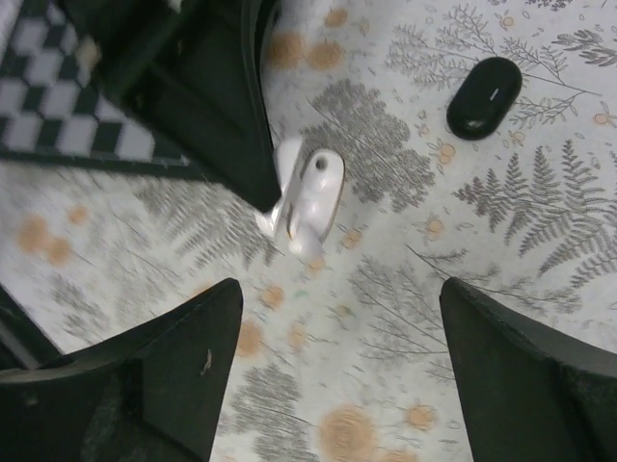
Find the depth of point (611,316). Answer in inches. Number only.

9.9

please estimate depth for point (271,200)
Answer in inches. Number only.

7.8

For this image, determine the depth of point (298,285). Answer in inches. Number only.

12.9

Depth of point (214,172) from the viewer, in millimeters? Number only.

194

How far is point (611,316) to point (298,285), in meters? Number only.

0.217

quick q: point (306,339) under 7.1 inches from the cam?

nope

